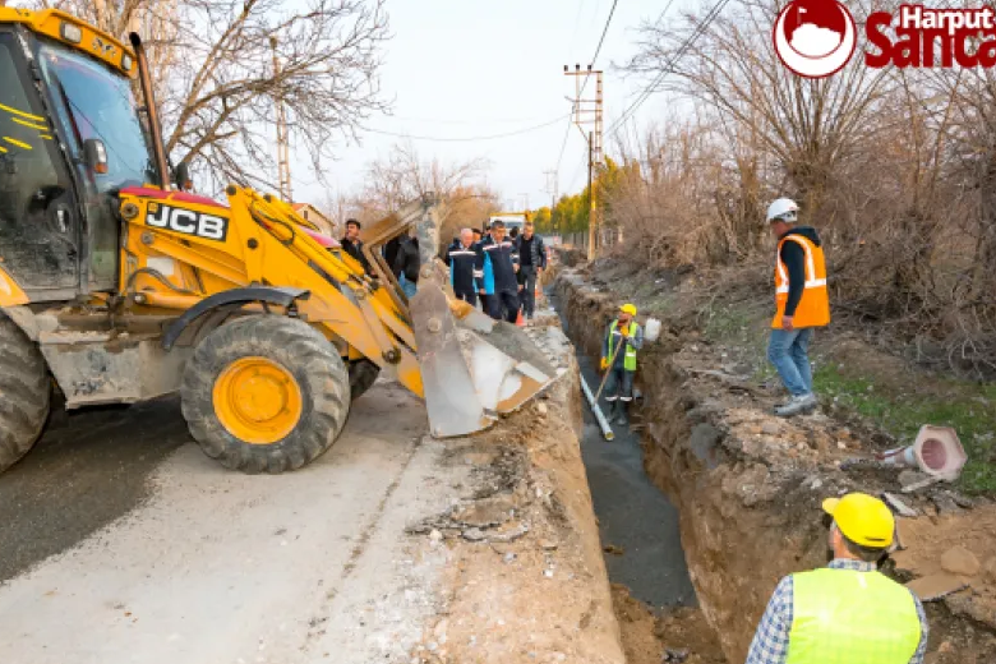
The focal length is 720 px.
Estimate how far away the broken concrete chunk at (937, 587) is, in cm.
369.5
